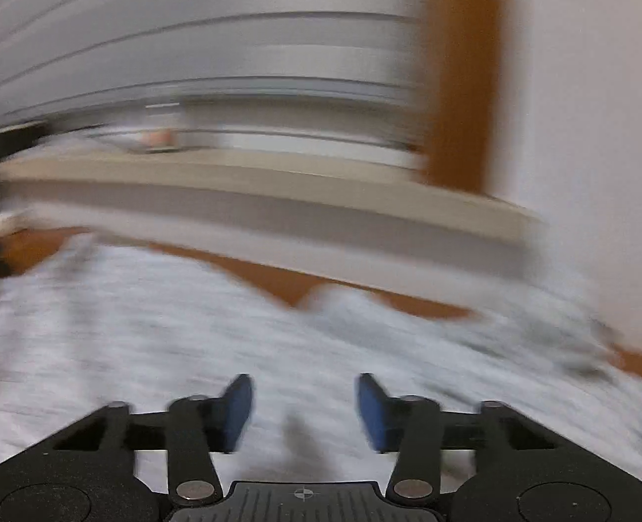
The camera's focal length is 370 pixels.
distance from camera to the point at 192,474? About 5.8 centimeters.
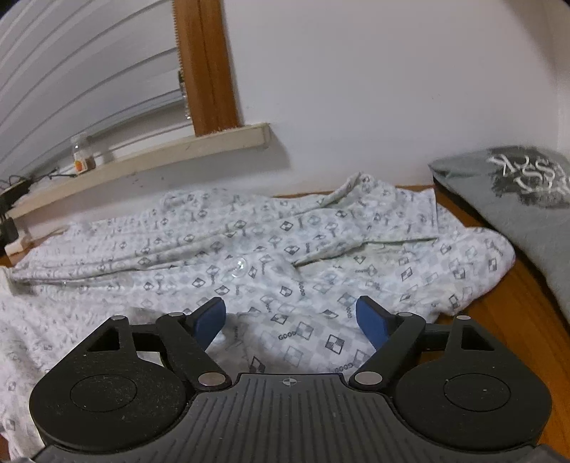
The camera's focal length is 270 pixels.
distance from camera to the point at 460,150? About 34.8 centimeters.
